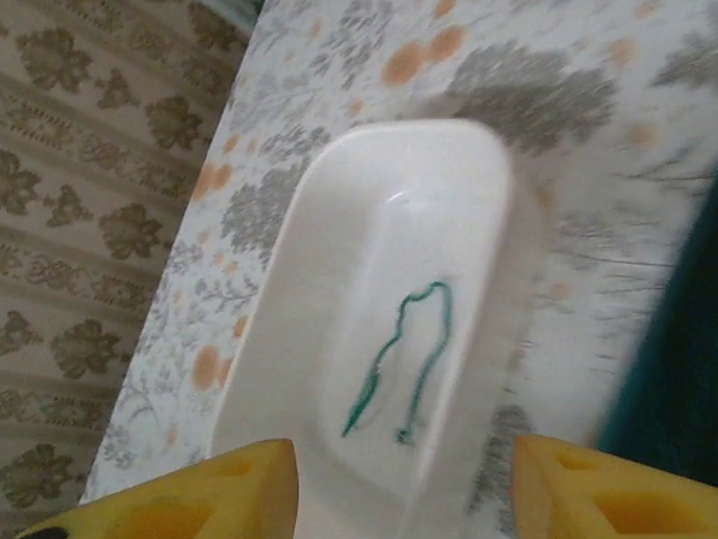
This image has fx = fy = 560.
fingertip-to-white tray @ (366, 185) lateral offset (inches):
0.8 to the left
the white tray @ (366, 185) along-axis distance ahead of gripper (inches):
11.1
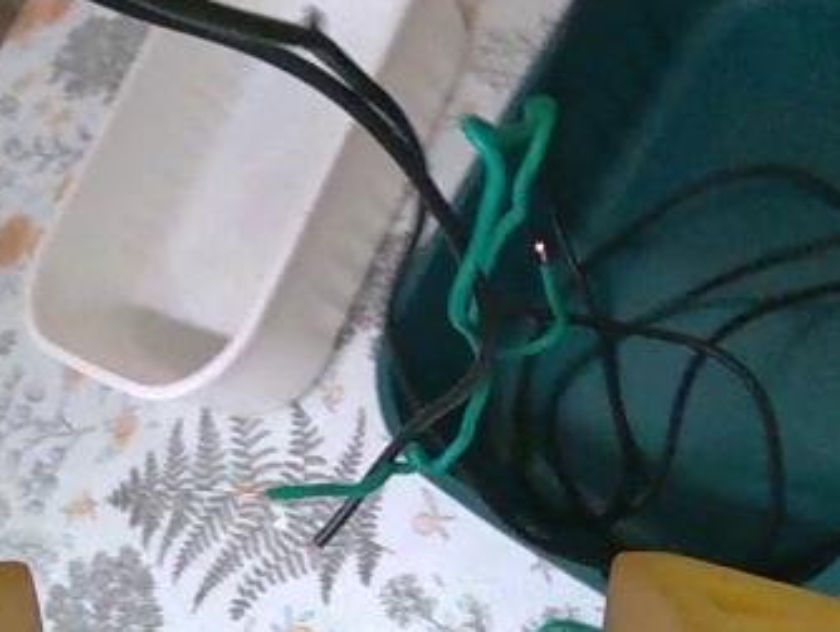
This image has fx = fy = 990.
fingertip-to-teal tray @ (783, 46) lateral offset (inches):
7.0 to the right
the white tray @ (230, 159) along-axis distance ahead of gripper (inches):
16.8
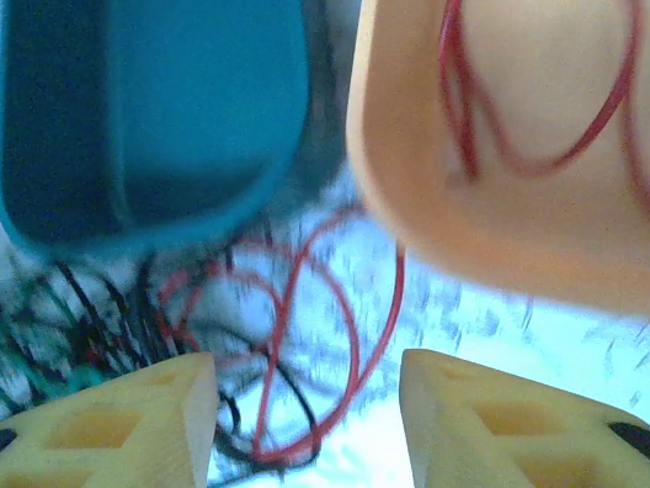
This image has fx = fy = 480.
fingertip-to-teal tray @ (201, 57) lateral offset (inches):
2.2 to the left
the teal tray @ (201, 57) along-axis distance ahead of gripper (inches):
8.0
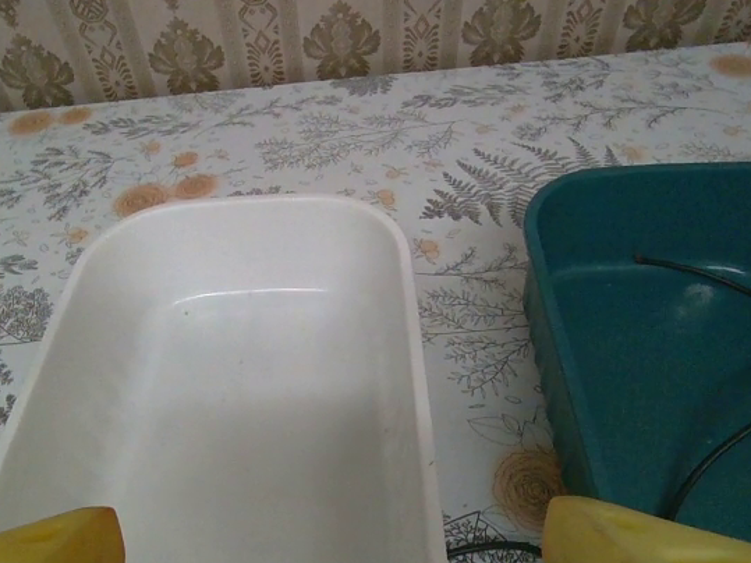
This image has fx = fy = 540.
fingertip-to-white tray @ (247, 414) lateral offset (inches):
1.6 to the left
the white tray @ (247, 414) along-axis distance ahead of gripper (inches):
6.3
